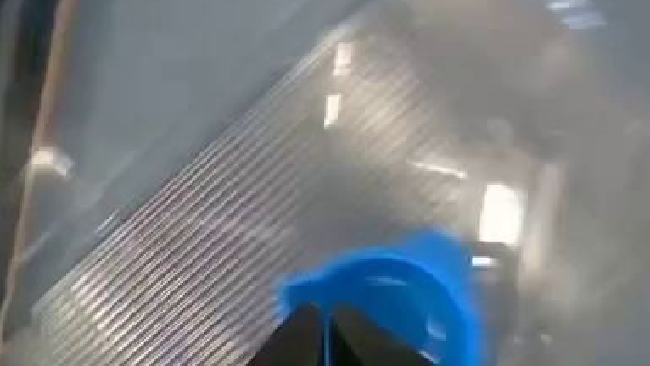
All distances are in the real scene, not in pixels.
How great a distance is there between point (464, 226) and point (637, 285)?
0.053 metres

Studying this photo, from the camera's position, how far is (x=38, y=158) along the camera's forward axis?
170 millimetres

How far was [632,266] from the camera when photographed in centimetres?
16.7

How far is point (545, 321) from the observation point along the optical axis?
0.548ft

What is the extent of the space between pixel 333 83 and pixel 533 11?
2.38 inches

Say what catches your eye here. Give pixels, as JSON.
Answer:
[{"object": "blue cup", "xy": [406, 307]}]

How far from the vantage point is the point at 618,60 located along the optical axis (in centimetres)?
16.8

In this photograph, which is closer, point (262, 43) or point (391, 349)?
point (391, 349)

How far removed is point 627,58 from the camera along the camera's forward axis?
168mm

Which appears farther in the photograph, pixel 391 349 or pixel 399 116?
pixel 399 116

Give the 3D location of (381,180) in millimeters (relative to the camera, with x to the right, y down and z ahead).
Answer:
(16, 0, 168)

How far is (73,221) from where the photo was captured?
0.555ft

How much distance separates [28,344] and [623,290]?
0.611 feet

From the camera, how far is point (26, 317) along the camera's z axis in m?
0.169

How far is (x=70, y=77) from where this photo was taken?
17.0 centimetres

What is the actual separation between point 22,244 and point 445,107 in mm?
140

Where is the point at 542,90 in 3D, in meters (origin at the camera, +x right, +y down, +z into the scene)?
(0.062, -0.026, 0.168)
